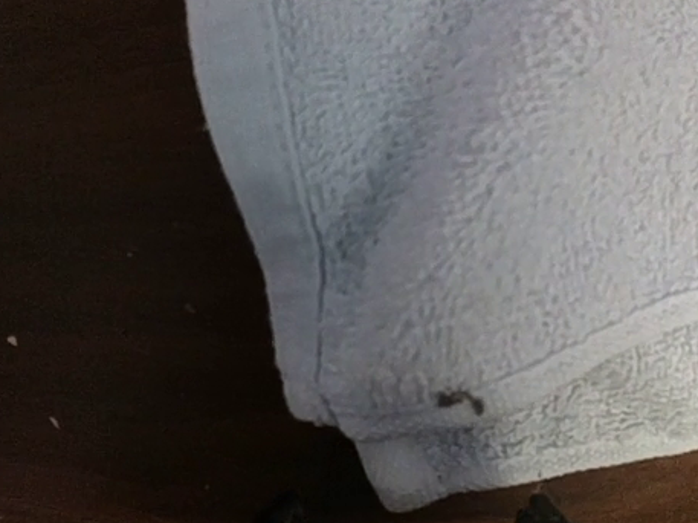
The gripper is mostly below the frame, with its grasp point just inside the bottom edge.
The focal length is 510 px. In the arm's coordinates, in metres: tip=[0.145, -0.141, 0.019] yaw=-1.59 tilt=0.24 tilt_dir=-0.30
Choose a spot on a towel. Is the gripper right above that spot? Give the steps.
Towel: at (544, 121)
Going straight down, the gripper lands at: (408, 483)
Gap right in the picture ~ 0.023 m
Gap up in the picture ~ 0.076 m
Picture right, in the arm's axes = (cos(yaw), sin(yaw)) = (cos(-1.59), sin(-1.59)) = (-0.019, -1.000)
Picture up, in the arm's axes = (-sin(yaw), cos(yaw)) = (1.000, -0.019)
Move = gap right * picture right + gap up * picture up = 0.023 * (-0.019, -1.000) + 0.076 * (1.000, -0.019) = (0.076, -0.024) m
Goal = tip + move = (0.145, -0.141) + (0.076, -0.024) = (0.221, -0.165) m
Length of the move = sqrt(0.076**2 + (-0.024)**2) = 0.080 m
Lined up (within 0.02 m)? 0.080 >= 0.02, so no
